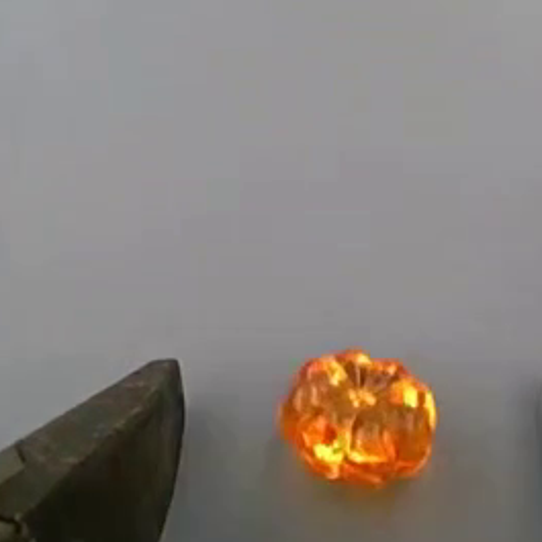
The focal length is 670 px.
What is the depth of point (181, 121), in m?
0.15
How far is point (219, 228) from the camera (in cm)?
13.5
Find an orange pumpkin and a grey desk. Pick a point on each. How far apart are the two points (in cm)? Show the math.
Orange pumpkin: at (358, 414), depth ~ 10.0 cm
Grey desk: at (471, 121), depth ~ 14.7 cm
Gap in the image plane ~ 6.2 cm
Depth gap = 14.7 - 10.0 = 4.7 cm
Total distance = sqrt(gap in the image plane**2 + depth gap**2) = sqrt(6.2**2 + 4.7**2) = 7.8 cm
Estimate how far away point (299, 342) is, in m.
0.12
